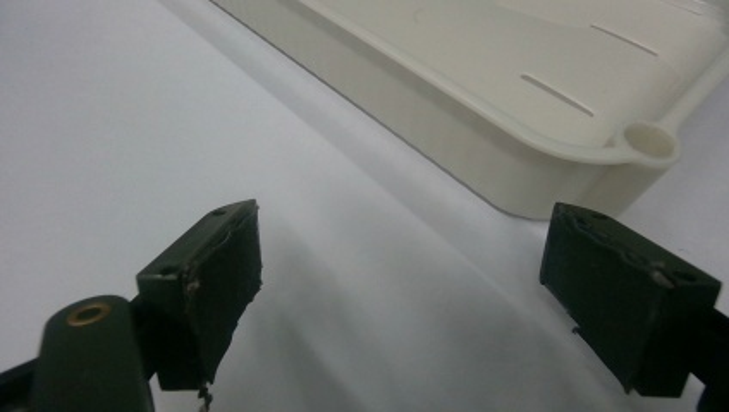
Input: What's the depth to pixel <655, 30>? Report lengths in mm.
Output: 198 millimeters, roughly.
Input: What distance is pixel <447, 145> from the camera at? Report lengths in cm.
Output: Approximately 13.3 centimeters.
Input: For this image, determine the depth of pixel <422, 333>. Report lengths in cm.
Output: Pixel <422, 333> sits about 11.0 centimeters away.
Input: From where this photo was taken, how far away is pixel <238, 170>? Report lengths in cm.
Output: It's roughly 14.2 centimeters from the lens.
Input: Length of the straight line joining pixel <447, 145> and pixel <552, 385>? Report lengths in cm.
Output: Approximately 8.1 centimeters.
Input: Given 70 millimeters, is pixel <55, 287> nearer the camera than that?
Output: no
